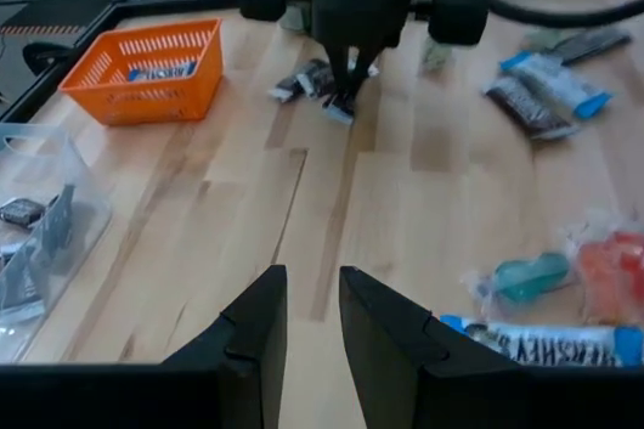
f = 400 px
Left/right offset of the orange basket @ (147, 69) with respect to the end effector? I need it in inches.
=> left: 6.6 in
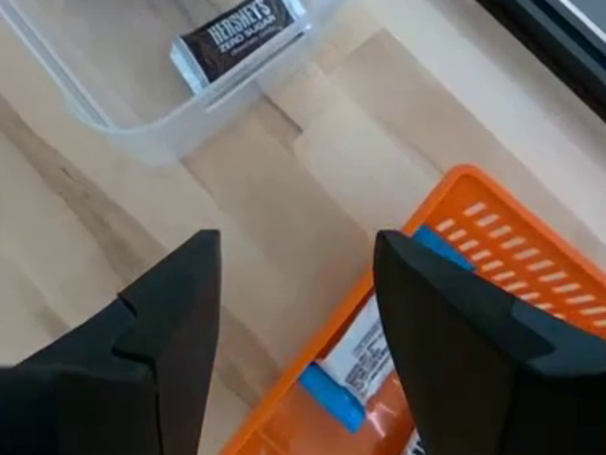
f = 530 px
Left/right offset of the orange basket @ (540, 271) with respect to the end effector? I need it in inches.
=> right: 4.2 in
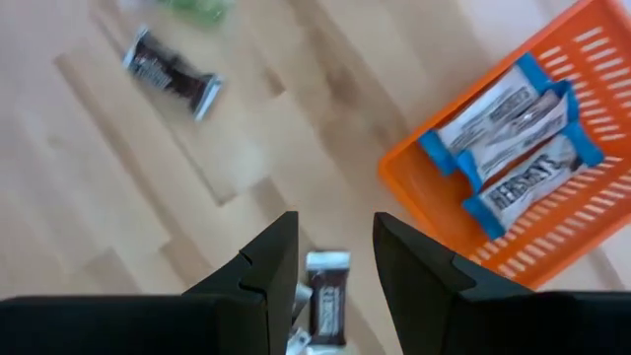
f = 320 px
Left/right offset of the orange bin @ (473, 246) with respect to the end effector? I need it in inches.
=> right: 4.0 in
